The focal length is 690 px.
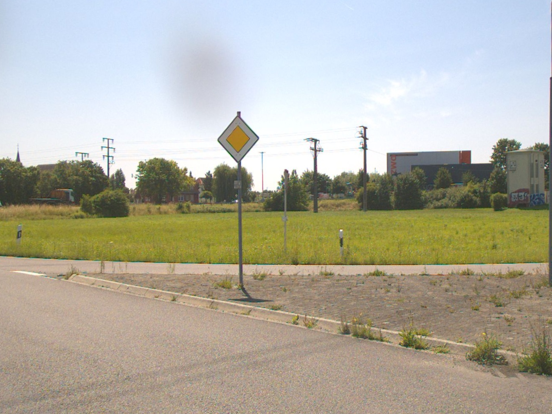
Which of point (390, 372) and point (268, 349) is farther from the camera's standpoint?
point (268, 349)

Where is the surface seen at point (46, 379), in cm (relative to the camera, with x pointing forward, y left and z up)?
(656, 214, -154)

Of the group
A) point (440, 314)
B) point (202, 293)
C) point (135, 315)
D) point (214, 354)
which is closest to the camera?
point (214, 354)

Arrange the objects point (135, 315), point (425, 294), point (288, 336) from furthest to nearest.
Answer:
point (425, 294), point (135, 315), point (288, 336)

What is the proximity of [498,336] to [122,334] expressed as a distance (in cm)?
452

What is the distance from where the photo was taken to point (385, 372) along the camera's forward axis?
21.4ft

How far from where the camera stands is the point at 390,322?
8.74 m

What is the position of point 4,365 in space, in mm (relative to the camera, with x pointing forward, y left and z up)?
(7078, 2710, -1512)

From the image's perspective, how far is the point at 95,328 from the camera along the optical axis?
358 inches

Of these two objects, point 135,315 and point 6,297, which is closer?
point 135,315

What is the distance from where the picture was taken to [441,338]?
25.3 ft

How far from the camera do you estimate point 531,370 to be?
6525mm

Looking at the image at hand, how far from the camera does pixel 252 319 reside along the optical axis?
9.62 metres

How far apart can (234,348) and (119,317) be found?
2.85 meters

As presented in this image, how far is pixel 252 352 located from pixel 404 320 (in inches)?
91.0

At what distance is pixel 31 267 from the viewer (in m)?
18.8

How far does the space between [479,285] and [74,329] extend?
22.7ft

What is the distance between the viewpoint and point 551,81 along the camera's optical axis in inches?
488

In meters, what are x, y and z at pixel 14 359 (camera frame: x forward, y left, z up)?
(7.39, 2.73, -1.52)

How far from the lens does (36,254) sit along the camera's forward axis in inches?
906

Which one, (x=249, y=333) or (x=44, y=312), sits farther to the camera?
(x=44, y=312)

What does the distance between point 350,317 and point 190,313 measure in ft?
8.29

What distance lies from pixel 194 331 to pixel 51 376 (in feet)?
8.28
